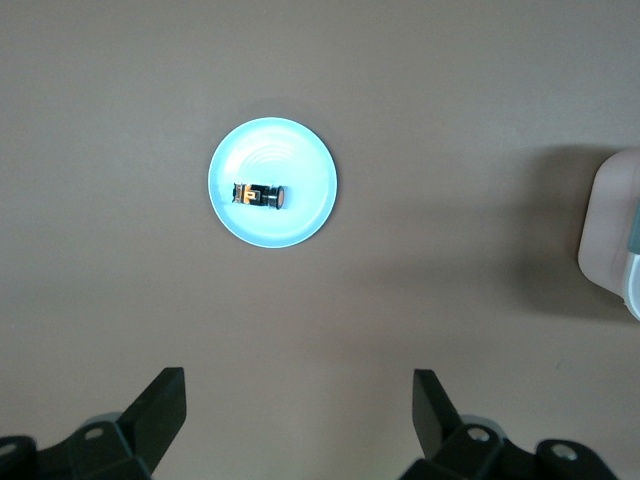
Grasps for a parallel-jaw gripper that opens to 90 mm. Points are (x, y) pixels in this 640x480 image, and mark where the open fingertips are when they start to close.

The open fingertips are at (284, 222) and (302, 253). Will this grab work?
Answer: Yes

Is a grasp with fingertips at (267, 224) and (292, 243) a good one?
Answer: No

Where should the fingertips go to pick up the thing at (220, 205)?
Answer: [[299, 216], [323, 236]]

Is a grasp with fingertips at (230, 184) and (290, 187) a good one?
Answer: Yes

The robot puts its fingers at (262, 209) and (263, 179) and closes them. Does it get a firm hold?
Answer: Yes

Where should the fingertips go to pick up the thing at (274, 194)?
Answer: [[259, 211], [261, 177]]

